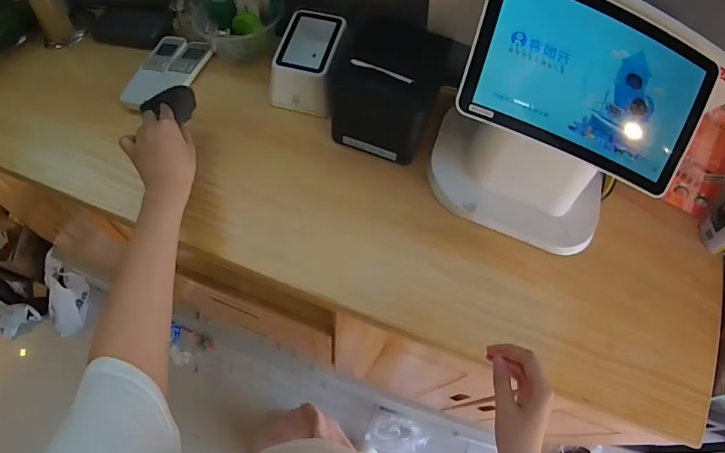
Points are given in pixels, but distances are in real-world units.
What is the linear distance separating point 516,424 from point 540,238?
28.4 cm

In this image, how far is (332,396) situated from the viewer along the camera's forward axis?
4.560 ft

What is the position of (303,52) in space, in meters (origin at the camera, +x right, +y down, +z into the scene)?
(-0.085, -0.264, 0.658)

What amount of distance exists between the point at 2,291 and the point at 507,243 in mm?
1788

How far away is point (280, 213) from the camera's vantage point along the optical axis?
606 mm

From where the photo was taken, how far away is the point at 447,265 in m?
0.583

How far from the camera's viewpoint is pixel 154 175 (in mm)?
476

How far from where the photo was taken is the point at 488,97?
0.432 m

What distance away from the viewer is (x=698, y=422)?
517 millimetres

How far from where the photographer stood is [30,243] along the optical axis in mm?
1349

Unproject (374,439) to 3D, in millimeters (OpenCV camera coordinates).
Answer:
(45, 669, 1349)

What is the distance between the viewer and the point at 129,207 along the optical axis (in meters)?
0.584

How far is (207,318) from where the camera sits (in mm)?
1221

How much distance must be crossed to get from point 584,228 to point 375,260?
306mm

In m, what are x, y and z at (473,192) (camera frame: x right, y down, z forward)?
(0.147, -0.046, 0.598)
